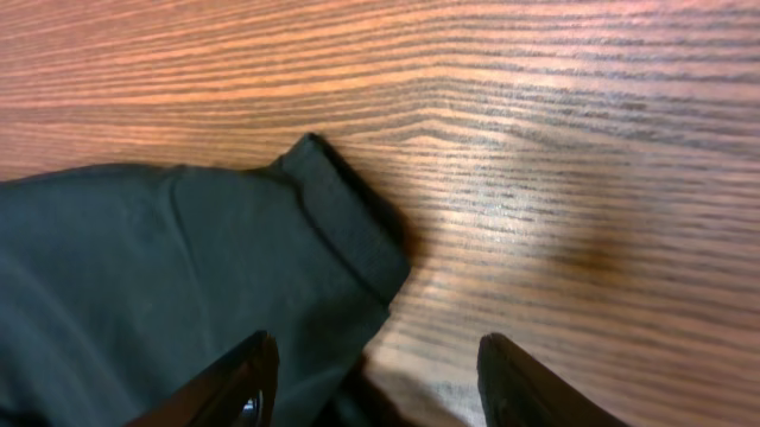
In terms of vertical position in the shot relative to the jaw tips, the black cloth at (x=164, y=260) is further up.
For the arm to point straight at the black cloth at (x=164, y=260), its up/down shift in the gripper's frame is 3 centimetres down.
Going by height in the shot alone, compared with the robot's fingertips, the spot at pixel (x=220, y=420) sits lower.
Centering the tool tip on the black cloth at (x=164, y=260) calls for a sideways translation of 11 centimetres to the left.
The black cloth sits 19 centimetres from the camera.
